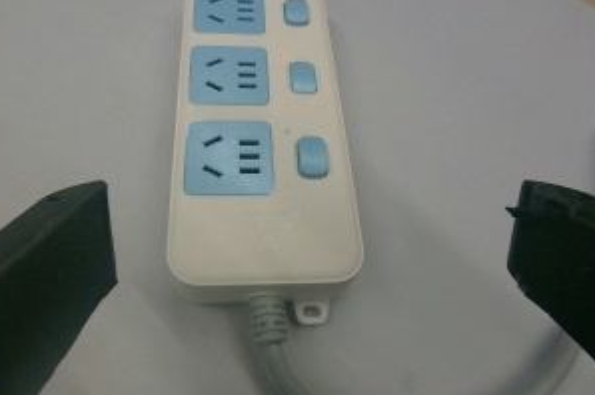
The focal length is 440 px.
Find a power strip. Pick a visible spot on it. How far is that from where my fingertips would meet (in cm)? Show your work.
Where the fingertips would meet: at (307, 196), depth ≈ 11.2 cm
Power strip: at (262, 226), depth ≈ 15.7 cm
Forward = object depth − fingertip depth = 15.7 − 11.2 = 4.5 cm
Right of the fingertips ≈ -1.3 cm
Down from the fingertips ≈ 1.4 cm
Total distance = √(forward² + right² + down²) = √(4.5² + (-1.3)² + 1.4²) = 4.9 cm
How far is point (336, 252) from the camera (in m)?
0.155
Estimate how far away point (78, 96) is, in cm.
21.3
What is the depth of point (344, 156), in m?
0.176
